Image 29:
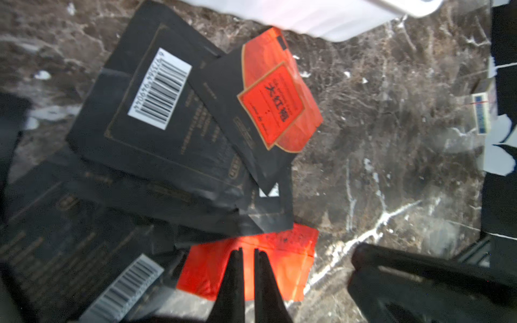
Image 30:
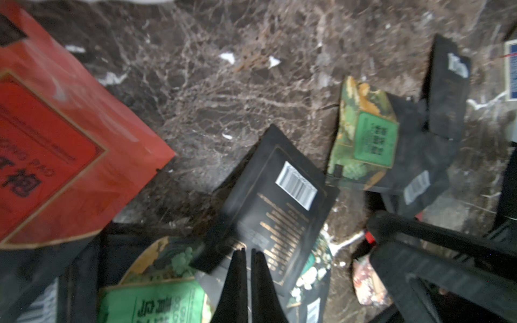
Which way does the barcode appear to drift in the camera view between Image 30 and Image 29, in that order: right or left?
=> left
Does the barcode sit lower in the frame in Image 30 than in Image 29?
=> yes
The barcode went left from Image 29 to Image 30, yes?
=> no
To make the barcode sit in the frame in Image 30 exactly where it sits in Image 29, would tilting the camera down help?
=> yes
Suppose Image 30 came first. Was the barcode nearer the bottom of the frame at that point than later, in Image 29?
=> yes
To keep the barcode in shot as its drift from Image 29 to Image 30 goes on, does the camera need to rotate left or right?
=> right
